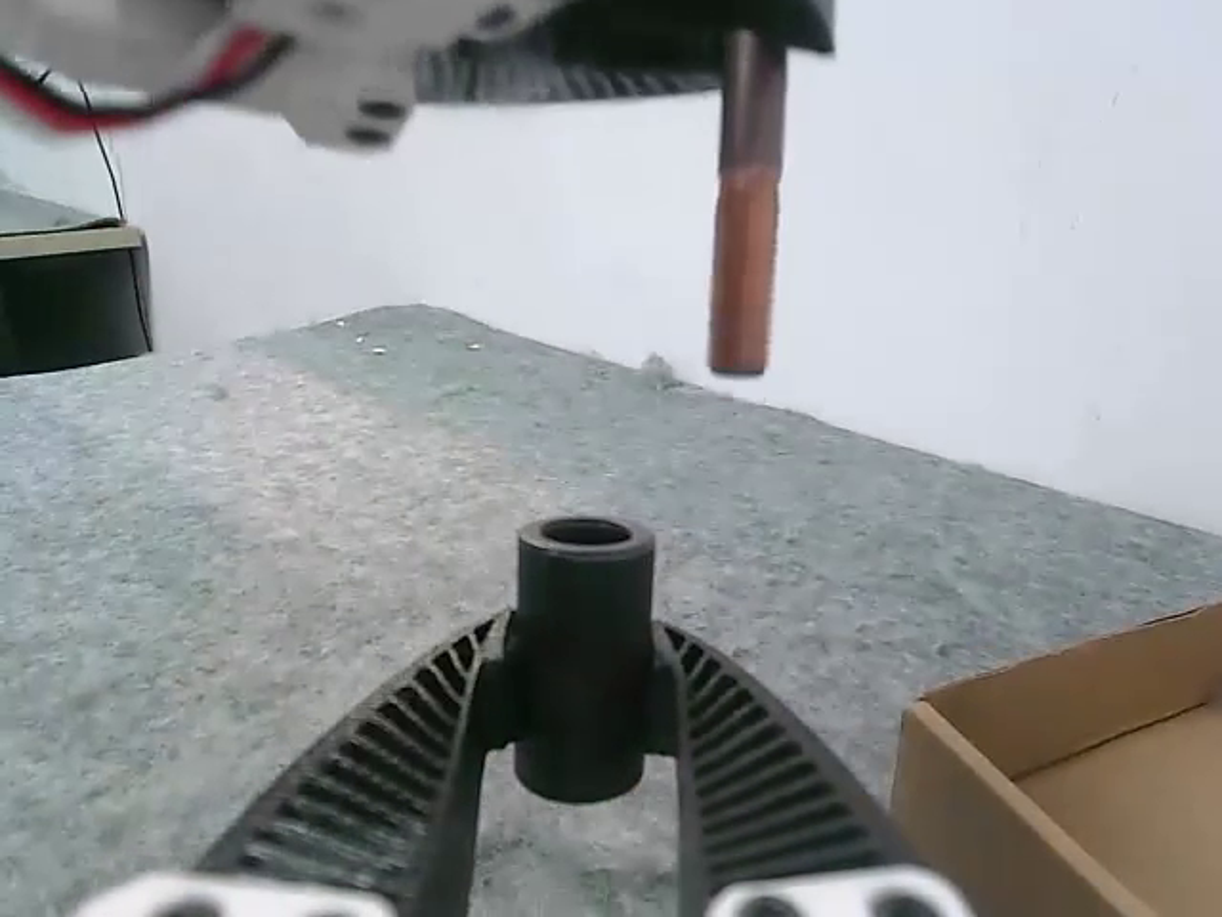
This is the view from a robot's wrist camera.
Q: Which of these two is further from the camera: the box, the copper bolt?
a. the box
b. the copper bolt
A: a. the box
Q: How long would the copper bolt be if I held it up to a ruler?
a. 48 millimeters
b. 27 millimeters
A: a. 48 millimeters
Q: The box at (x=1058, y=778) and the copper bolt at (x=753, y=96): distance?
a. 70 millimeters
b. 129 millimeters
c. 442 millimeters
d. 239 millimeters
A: d. 239 millimeters
